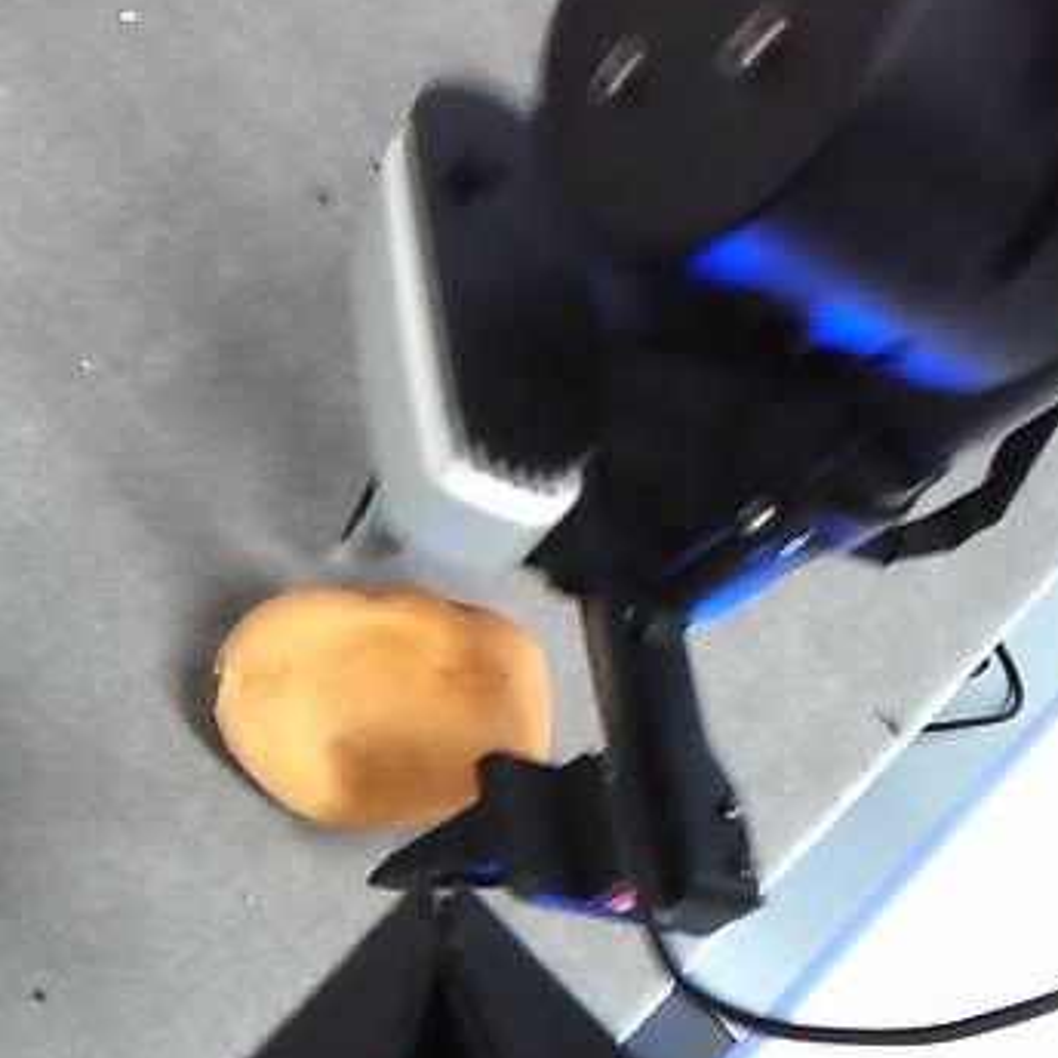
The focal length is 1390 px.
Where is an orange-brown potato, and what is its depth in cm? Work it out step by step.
Location: (364, 702)
Opposite edges: (216, 707), (548, 707)
Span in the image = 548 - 216 = 332 px
Physical span ≈ 9.3 cm
Distance = focal length × physical span / span in the image = 1390 × 9.3 / 332 = 38.9 cm
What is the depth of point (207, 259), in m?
0.438
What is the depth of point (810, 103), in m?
0.155
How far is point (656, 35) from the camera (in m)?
0.172
